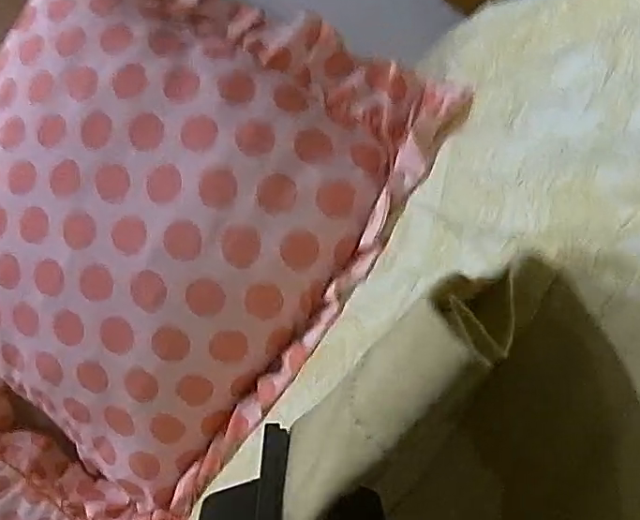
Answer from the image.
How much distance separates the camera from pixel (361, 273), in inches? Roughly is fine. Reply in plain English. Along the camera's viewing axis, pixel (361, 273) is 15in out.
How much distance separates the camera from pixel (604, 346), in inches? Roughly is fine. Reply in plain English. Seen from the camera, pixel (604, 346) lies at a depth of 6in.
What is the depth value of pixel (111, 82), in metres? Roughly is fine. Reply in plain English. Pixel (111, 82) sits 0.41m from the camera.
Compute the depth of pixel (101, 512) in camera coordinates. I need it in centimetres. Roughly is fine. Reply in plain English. The camera sees pixel (101, 512) at a depth of 49cm.
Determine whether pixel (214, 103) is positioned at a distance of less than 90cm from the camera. yep
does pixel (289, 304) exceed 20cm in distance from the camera yep
